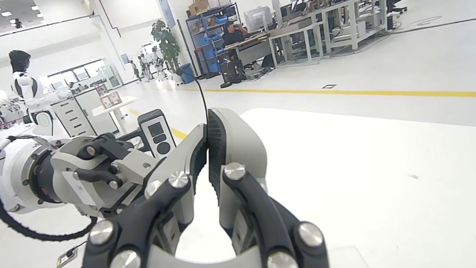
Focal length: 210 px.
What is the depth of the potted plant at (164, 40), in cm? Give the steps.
True size ≈ 126.2 cm
Endpoints: (155, 22), (178, 66)
Apparent size = √((178 - 155)² + (66 - 22)²) = 50 px
Distance from the camera = focal length × true size / apparent size = 210 × 126.2 / 50 = 530.0 cm
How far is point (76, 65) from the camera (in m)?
6.18
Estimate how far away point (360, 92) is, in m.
2.12
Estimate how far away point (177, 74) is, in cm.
545.0
